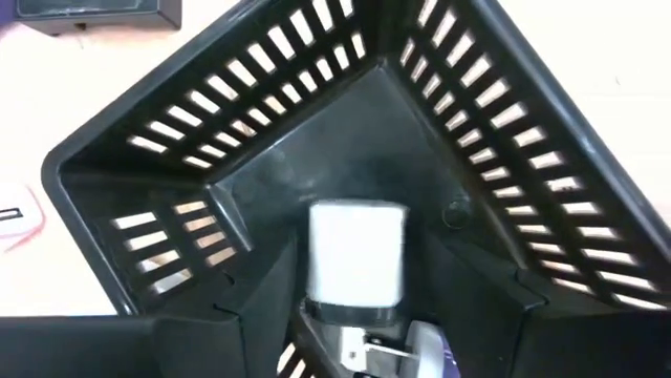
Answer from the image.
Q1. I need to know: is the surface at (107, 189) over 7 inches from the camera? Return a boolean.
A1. False

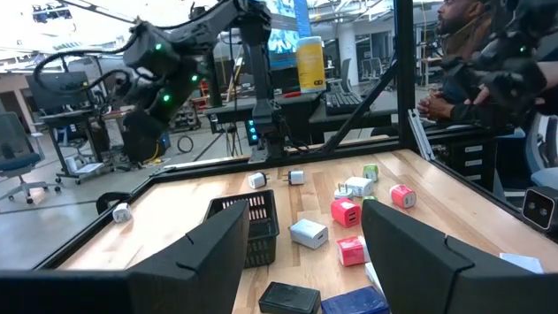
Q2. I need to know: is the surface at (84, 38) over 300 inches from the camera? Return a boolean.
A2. False

